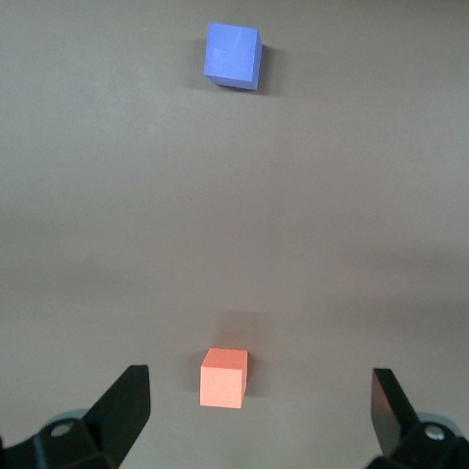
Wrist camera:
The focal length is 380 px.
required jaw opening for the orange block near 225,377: 6.6 centimeters
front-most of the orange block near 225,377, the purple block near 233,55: the purple block
